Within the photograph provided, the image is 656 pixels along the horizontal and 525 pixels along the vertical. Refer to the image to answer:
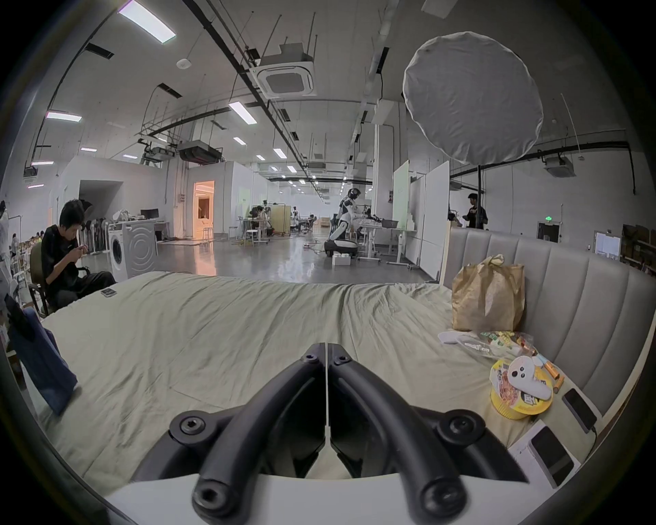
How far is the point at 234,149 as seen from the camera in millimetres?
6342

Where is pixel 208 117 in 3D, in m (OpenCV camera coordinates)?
(-4.189, -5.094, 4.640)

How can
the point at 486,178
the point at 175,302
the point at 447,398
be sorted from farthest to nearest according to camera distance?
1. the point at 486,178
2. the point at 175,302
3. the point at 447,398

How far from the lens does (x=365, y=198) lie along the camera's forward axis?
6.861m

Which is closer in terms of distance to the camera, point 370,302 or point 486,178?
point 370,302

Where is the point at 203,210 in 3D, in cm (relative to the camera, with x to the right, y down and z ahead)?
(-480.8, -200.7, 630.4)

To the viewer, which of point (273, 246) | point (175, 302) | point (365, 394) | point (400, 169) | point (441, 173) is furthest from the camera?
point (273, 246)

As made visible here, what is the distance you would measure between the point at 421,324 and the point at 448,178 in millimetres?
2410

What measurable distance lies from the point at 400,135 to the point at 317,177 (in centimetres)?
347.9

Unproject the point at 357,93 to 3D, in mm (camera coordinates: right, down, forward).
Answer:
(863, -4904, 4186)

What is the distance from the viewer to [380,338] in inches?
21.29

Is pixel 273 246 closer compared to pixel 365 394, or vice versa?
pixel 365 394

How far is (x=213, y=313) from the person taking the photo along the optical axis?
0.608 m

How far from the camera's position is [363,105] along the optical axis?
441.9cm

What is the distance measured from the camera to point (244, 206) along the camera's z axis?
6790mm

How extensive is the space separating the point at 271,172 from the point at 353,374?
8364 millimetres

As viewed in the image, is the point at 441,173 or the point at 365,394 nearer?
the point at 365,394

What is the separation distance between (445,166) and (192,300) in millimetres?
3044

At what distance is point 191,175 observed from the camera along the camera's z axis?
19.246 ft

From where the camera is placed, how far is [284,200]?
23.739ft

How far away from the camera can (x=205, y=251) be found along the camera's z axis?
451.4cm

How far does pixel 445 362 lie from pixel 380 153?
6.300 m

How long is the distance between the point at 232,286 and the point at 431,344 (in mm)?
893
